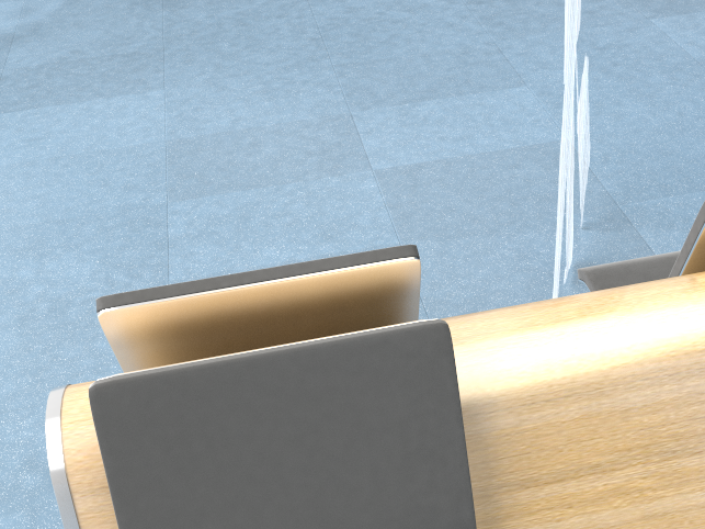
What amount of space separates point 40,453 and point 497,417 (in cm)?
148

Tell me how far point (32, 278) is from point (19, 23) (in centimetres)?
245

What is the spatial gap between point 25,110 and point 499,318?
327cm

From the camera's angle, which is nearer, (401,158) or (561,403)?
(561,403)

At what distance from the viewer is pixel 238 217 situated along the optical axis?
334 centimetres

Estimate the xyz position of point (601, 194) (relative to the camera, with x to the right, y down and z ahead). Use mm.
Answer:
(838, -234, 3251)

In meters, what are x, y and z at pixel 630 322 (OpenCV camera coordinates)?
(0.42, 0.09, 1.46)

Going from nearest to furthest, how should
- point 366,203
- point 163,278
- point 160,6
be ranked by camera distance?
point 163,278, point 366,203, point 160,6

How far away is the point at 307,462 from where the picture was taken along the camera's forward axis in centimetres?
134

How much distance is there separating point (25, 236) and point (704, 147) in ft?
7.85

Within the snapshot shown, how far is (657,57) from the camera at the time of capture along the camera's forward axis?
4.11m

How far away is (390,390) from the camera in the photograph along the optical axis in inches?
52.4

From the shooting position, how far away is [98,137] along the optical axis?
395 centimetres

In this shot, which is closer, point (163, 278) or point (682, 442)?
point (682, 442)

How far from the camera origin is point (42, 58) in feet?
15.4

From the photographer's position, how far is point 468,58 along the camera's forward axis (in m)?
4.28

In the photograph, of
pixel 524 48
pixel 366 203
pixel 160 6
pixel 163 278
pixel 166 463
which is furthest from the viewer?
pixel 160 6

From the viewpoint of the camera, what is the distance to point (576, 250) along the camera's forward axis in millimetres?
2996

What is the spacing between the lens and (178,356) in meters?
1.58

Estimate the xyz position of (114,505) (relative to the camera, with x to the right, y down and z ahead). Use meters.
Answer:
(-0.32, 0.33, 1.32)

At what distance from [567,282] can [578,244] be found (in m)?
0.21

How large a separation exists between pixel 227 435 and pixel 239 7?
4063 millimetres
